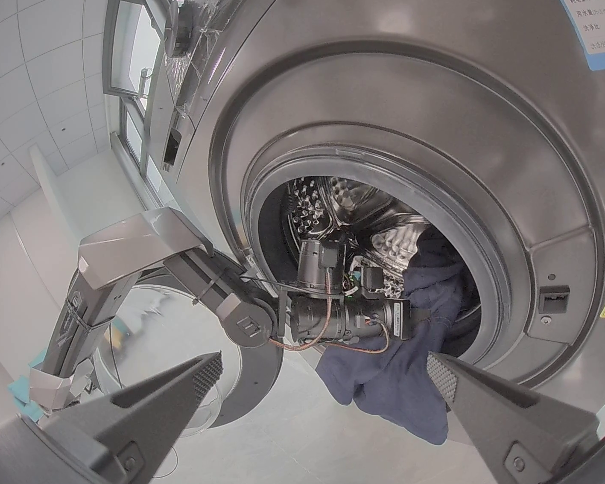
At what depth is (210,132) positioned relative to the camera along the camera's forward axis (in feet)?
0.732

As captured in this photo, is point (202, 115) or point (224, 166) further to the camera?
point (224, 166)

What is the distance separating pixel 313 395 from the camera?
0.637 meters

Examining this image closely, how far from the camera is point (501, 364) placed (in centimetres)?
14.8

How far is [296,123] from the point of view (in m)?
0.160

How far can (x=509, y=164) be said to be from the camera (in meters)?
0.081

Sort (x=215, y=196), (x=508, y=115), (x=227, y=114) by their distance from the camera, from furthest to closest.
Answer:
(x=215, y=196), (x=227, y=114), (x=508, y=115)

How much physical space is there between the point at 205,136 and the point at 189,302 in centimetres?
25.7

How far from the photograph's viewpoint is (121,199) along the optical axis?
2.748 metres

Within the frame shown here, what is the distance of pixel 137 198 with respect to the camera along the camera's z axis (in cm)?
289.7

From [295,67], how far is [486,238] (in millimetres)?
165

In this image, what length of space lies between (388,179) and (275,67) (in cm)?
11.1

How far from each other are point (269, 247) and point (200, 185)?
5.63 inches

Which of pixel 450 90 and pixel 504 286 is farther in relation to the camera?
pixel 504 286

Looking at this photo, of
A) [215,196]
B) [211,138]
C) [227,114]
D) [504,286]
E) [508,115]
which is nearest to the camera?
[508,115]

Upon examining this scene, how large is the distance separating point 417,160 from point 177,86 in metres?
0.255

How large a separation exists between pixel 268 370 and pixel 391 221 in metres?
0.421

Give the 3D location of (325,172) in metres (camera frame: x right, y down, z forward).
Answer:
(0.017, -0.052, 0.162)

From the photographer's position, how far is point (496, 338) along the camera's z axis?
0.138 meters

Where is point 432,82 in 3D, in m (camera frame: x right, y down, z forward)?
(0.063, -0.079, 0.084)

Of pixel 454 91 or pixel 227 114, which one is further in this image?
pixel 227 114

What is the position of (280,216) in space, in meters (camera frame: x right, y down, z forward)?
(-0.031, -0.037, 0.318)

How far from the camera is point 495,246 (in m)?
0.110
